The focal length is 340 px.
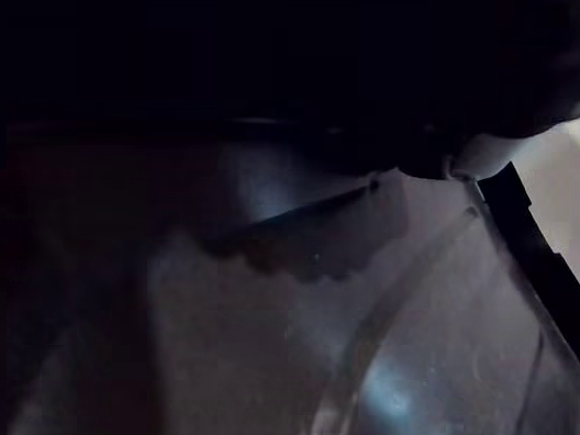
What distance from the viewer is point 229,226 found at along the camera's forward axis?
0.08 metres

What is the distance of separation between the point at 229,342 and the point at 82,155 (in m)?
0.05

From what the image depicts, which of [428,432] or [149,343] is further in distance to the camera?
[428,432]

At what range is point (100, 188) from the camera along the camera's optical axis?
0.238ft

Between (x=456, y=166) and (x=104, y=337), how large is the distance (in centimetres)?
8.6

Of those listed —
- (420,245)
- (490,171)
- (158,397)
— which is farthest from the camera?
(420,245)

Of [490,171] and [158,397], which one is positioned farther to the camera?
[490,171]

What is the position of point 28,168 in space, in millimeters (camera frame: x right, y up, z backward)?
(-50, 9, -67)

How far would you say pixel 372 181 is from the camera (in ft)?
0.36

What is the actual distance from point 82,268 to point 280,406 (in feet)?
0.17

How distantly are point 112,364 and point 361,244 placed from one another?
72 millimetres

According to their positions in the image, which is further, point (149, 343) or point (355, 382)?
point (355, 382)

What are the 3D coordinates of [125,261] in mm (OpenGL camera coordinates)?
(-34, -9, -71)

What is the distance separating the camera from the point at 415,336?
10.8 cm

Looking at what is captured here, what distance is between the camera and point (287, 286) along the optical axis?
0.288ft

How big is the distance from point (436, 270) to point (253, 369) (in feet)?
0.28

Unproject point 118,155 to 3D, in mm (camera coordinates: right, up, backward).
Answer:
(-37, 13, -76)

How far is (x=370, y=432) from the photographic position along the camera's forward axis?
86 mm

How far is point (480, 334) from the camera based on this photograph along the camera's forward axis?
0.14m

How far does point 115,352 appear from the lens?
6.5 cm

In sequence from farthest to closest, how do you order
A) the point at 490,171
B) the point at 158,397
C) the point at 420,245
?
the point at 420,245
the point at 490,171
the point at 158,397

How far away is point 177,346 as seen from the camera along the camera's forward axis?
0.07 m
